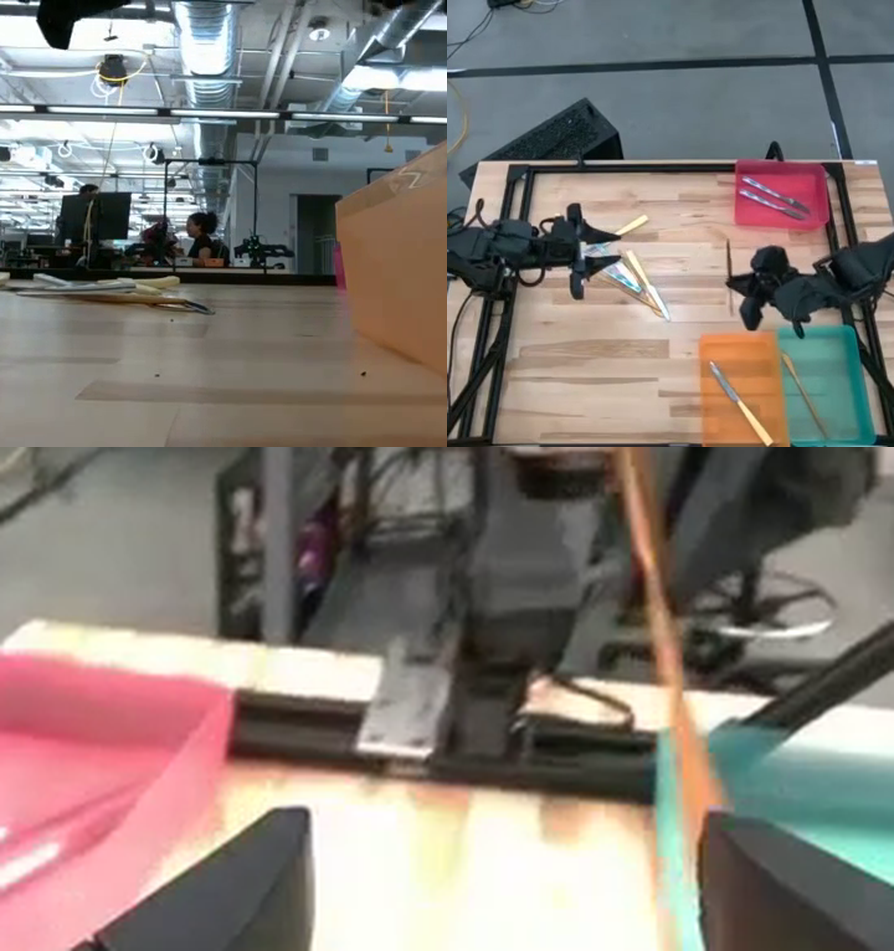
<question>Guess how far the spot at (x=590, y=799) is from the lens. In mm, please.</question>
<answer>708 millimeters.</answer>
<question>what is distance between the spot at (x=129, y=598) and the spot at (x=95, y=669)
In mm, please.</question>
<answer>2397 millimeters.</answer>
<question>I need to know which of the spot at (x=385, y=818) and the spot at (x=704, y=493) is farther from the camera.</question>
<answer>The spot at (x=385, y=818).</answer>
